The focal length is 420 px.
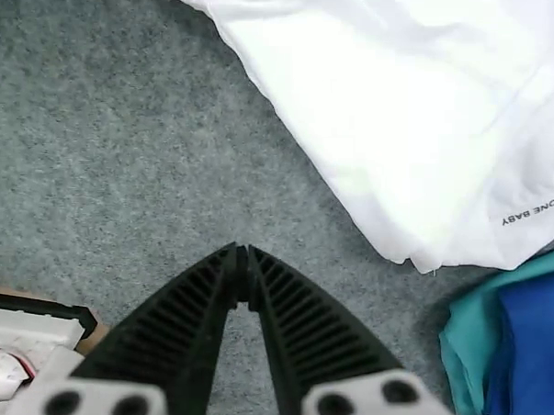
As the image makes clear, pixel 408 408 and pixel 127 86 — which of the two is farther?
pixel 127 86

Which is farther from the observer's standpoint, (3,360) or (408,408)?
(3,360)

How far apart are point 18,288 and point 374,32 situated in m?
0.232

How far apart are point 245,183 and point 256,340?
10.3cm

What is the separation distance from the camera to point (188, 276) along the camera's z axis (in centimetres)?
11.5

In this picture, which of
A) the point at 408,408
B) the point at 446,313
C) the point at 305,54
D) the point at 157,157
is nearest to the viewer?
the point at 408,408

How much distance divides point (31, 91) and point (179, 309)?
0.488 ft

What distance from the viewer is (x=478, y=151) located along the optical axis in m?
0.192

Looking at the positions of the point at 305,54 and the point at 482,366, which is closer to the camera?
the point at 305,54

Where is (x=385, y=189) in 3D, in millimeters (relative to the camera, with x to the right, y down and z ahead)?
(49, -8, 190)

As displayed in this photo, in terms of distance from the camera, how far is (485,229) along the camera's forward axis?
0.673ft

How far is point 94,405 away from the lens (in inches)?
2.84

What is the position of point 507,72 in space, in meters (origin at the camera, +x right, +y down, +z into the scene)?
(0.099, -0.058, 0.180)

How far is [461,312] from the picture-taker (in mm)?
219

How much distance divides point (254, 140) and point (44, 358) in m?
0.173

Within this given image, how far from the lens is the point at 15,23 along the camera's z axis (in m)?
0.180

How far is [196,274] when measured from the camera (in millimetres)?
116

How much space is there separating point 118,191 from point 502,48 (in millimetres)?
188

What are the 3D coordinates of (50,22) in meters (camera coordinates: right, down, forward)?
(-0.098, -0.080, 0.179)

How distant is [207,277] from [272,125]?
0.100 metres

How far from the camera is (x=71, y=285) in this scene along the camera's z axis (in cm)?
23.7

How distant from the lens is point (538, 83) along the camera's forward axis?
0.593 feet

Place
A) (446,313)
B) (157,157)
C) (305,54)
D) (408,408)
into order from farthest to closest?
(446,313)
(157,157)
(305,54)
(408,408)
